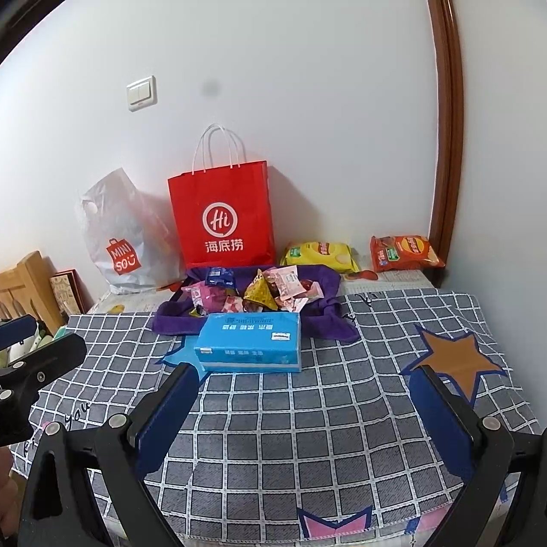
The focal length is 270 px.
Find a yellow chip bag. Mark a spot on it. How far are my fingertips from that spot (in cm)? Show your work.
Where the fingertips would meet: at (307, 365), depth ≈ 12.9 cm
Yellow chip bag: at (333, 254), depth ≈ 65.7 cm
Forward = object depth - fingertip depth = 65.7 - 12.9 = 52.8 cm
Right of the fingertips ≈ 7.1 cm
Down from the fingertips ≈ -13.1 cm
Total distance = sqrt(forward^2 + right^2 + down^2) = sqrt(52.8^2 + 7.1^2 + (-13.1)^2) = 54.9 cm
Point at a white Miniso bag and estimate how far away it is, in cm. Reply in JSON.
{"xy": [128, 243], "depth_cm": 53.2}
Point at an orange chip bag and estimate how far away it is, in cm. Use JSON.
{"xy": [391, 252], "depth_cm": 66.1}
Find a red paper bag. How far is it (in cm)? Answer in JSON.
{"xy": [222, 208], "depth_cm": 55.8}
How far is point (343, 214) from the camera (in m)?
0.69
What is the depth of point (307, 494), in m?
0.23
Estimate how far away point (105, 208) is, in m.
0.45
